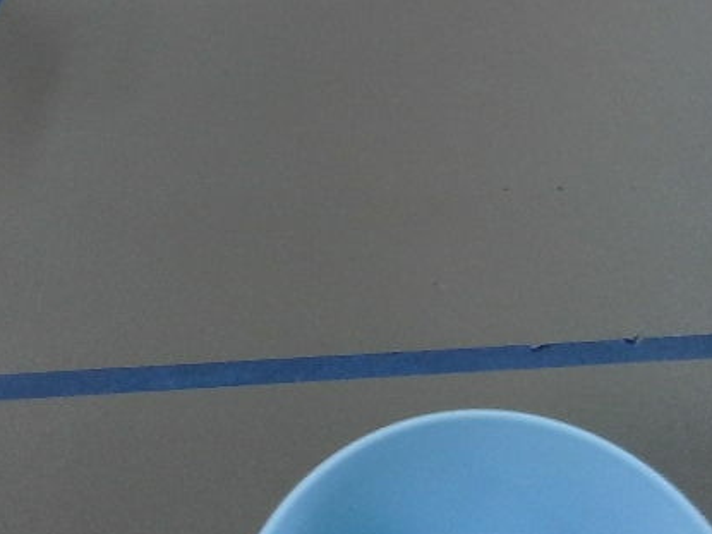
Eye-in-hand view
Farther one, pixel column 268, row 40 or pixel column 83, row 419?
Looks like pixel column 268, row 40.

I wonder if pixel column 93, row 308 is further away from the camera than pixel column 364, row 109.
nope

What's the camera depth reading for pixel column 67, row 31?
Maybe 40.2 cm.

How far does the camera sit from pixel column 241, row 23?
Roughly 40.3 cm.

